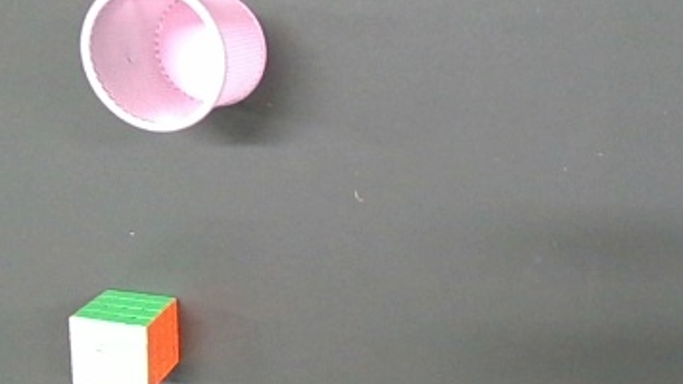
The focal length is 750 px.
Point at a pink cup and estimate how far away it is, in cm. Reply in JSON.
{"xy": [173, 52], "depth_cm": 54.1}
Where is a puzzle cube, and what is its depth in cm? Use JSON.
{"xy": [127, 333], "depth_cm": 55.7}
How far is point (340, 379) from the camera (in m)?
0.62
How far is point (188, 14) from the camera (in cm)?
52.8
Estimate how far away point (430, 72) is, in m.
0.53
